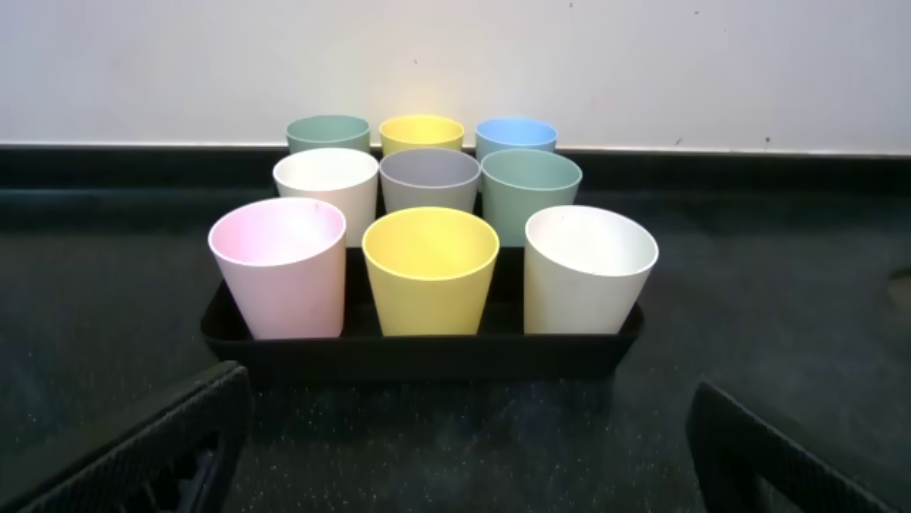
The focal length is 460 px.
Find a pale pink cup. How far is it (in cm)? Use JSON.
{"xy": [281, 267], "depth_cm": 23.7}
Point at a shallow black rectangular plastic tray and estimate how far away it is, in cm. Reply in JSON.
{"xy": [429, 351], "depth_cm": 26.8}
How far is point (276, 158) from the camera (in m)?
0.462
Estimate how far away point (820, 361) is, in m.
0.312
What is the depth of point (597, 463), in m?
0.244
